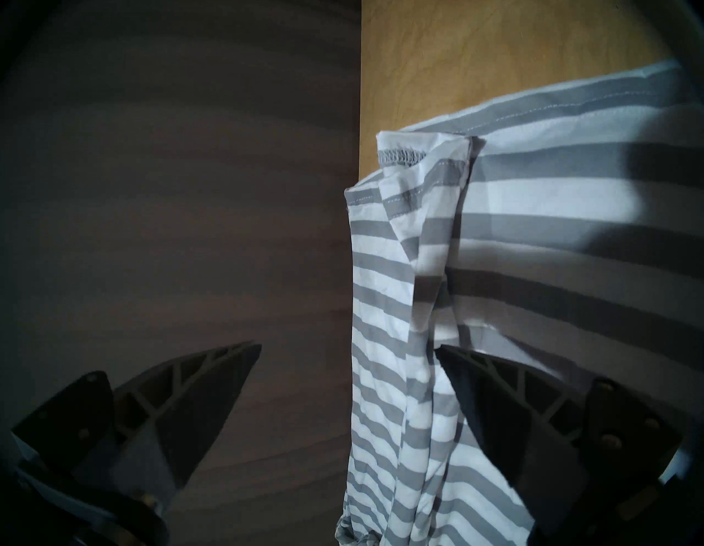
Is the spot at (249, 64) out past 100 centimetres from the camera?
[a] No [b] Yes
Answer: a
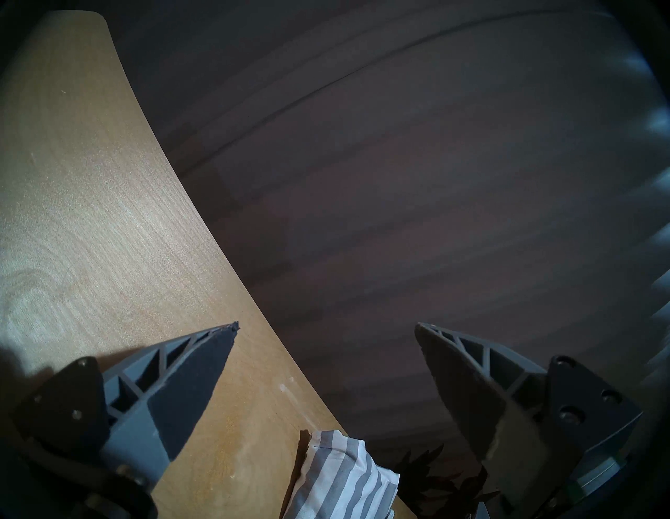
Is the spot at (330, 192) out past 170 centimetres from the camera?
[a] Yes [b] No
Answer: b
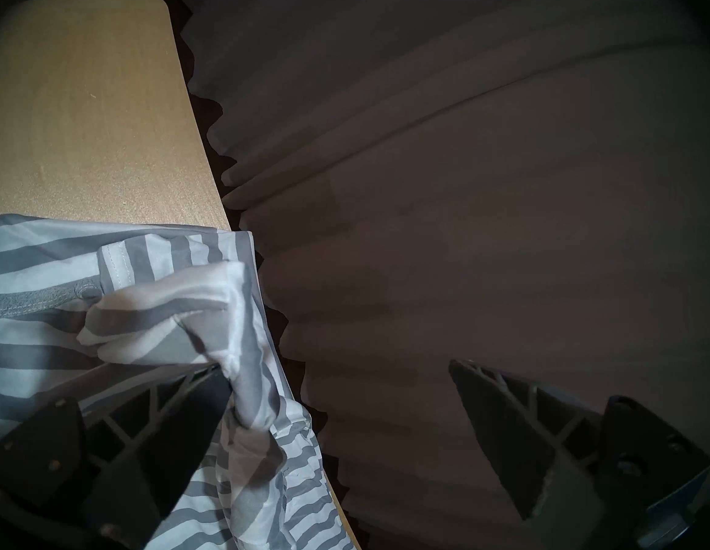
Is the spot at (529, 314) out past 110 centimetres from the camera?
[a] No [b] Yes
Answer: a
